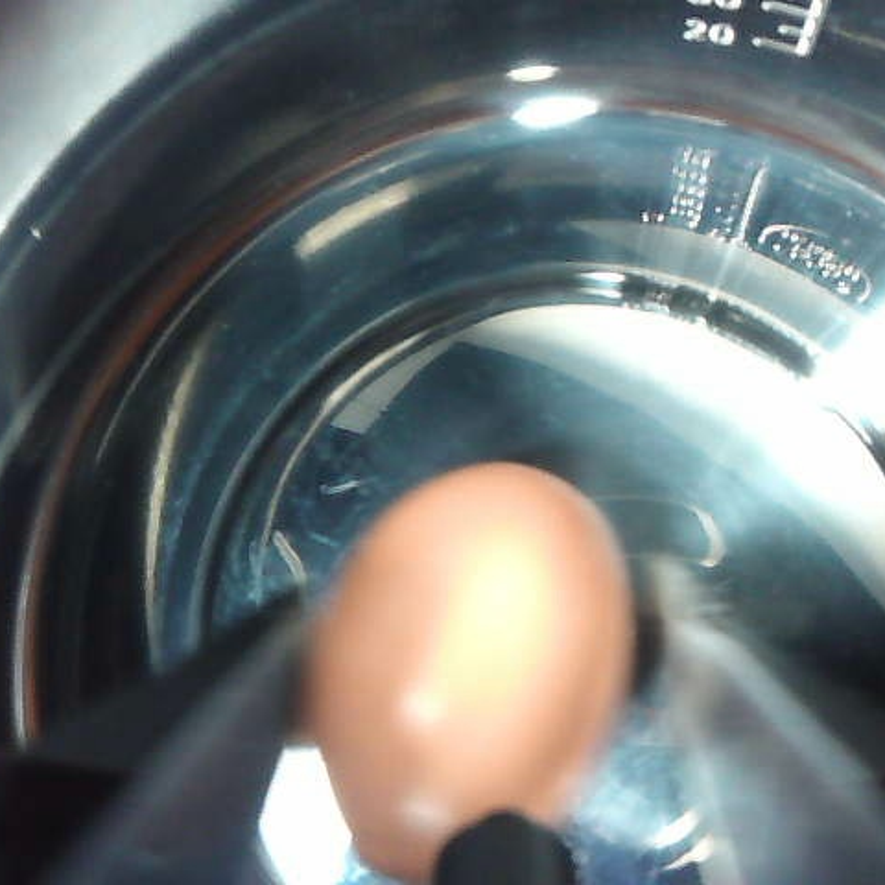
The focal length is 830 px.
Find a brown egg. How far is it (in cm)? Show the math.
Location: (469, 629)
Endpoints: (398, 500), (543, 821)
Apparent size = √((543 - 398)² + (821 - 500)²) = 352 px
Actual size ≈ 4.6 cm
Distance = focal length × actual size / apparent size = 830 × 4.6 / 352 = 10.8 cm
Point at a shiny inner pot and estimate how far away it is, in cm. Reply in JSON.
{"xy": [166, 277], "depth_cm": 13.7}
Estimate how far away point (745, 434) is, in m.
0.166
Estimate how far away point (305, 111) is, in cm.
12.7
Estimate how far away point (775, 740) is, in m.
0.110
